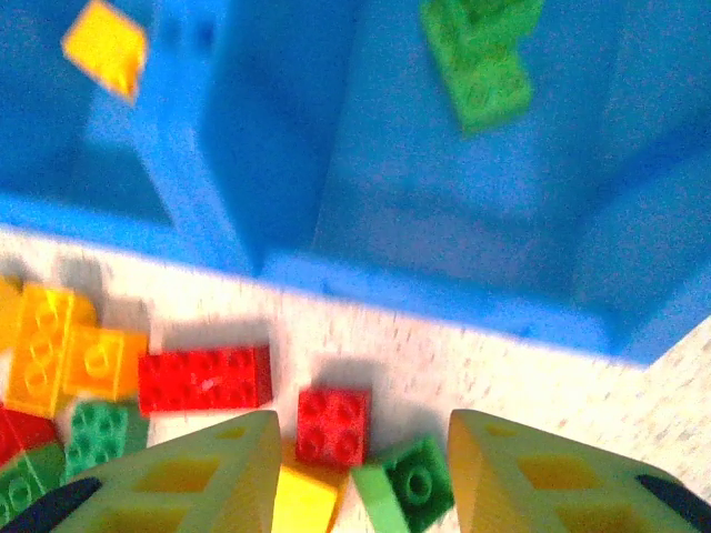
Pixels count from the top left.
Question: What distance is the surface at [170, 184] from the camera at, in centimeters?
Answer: roughly 13.3 cm

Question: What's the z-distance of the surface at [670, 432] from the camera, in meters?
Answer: roughly 0.186 m

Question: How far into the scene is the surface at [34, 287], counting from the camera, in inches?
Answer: roughly 9.1 in

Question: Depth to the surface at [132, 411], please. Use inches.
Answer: roughly 8.7 in

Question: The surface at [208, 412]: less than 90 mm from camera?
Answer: no

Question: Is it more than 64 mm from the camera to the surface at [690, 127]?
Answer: yes

